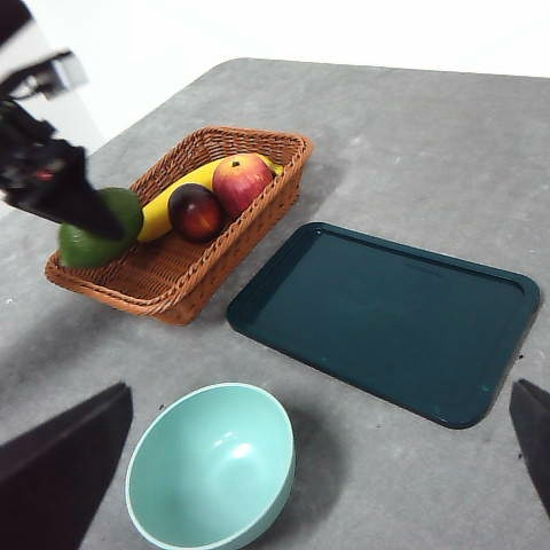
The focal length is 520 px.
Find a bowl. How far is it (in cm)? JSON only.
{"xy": [211, 468], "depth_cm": 39.8}
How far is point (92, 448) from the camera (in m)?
0.104
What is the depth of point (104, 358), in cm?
52.1
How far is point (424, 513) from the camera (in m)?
0.353
